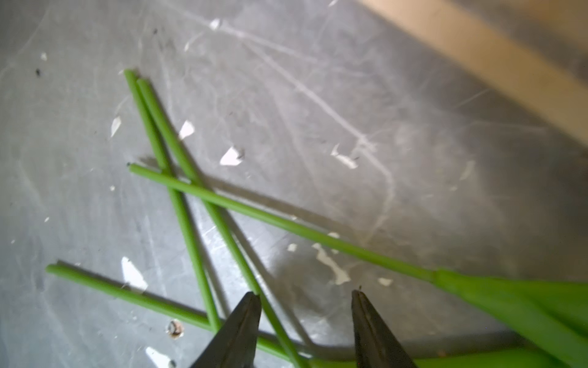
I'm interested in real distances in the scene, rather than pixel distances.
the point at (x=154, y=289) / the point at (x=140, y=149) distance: 7.5 cm
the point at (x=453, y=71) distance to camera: 9.5 cm
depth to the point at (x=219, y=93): 10.9 cm
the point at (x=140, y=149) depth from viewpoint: 11.7 cm
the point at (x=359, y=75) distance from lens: 10.0 cm
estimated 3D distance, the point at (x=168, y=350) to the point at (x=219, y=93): 13.9 cm
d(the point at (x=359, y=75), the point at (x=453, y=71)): 4.2 cm
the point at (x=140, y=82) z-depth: 11.4 cm
